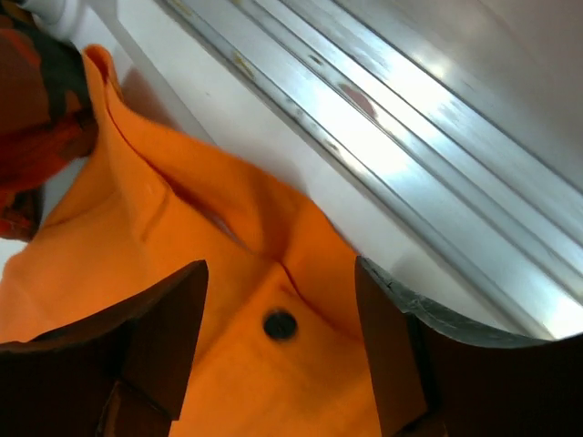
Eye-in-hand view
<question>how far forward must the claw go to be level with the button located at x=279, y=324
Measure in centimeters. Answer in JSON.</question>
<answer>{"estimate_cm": 0.5}</answer>
